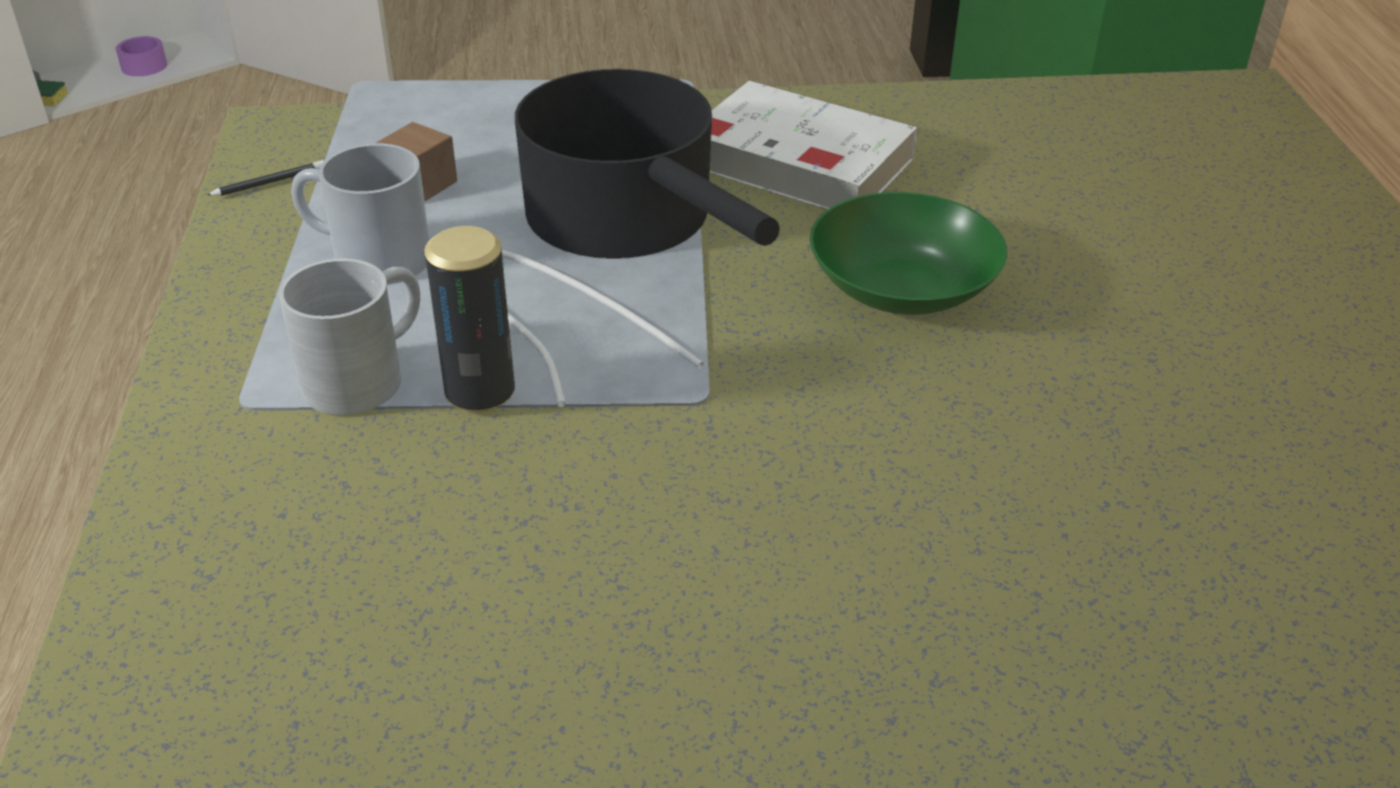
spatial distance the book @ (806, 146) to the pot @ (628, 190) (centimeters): 21.0
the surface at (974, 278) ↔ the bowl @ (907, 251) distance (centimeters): 7.3
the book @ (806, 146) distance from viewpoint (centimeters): 127.3
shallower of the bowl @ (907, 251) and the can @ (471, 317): can
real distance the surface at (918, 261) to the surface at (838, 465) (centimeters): 27.0
